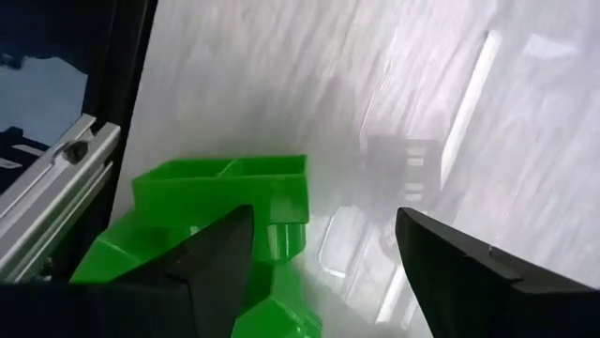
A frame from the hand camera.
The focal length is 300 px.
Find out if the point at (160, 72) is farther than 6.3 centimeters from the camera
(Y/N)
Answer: Y
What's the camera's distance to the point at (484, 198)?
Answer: 13.1 centimeters
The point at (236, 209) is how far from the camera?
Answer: 9.7 centimeters
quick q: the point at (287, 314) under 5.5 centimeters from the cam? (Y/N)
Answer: N
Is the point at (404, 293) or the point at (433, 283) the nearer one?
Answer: The point at (433, 283)
